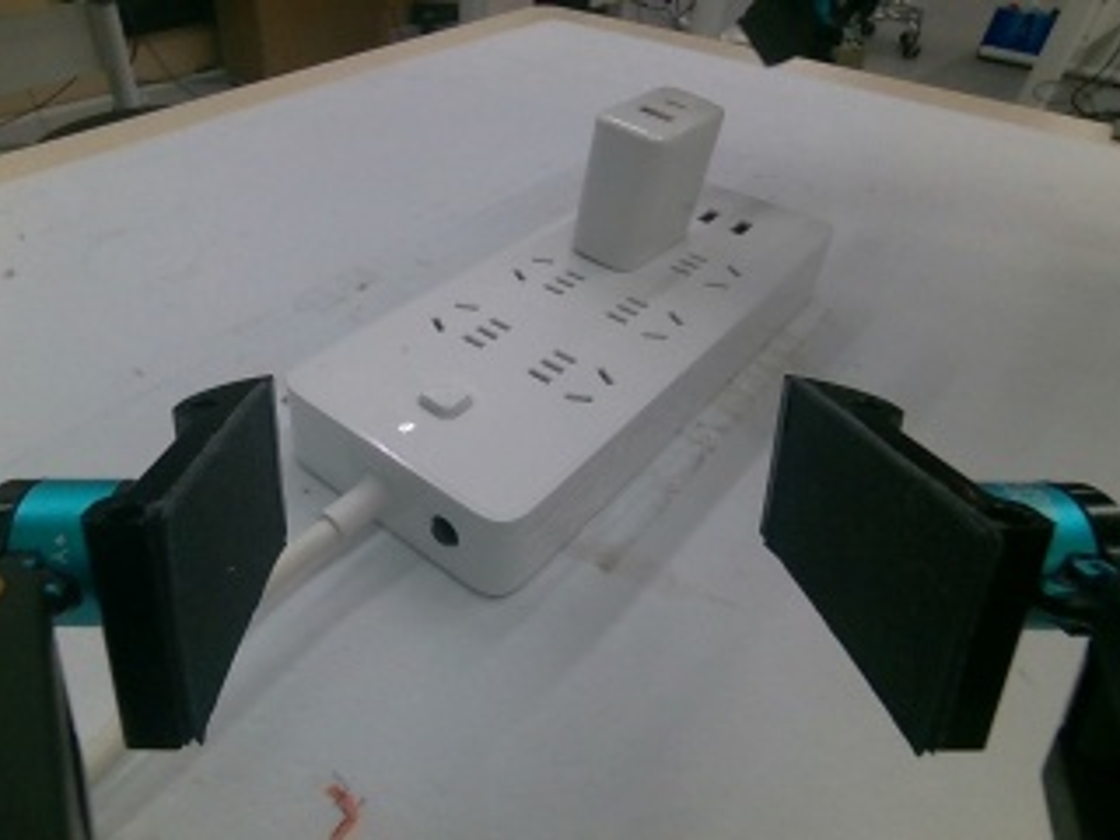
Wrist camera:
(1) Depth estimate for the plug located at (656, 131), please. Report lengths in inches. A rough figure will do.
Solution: 9in from the camera.
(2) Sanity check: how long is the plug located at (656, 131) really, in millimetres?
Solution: Roughly 64mm at its longest.
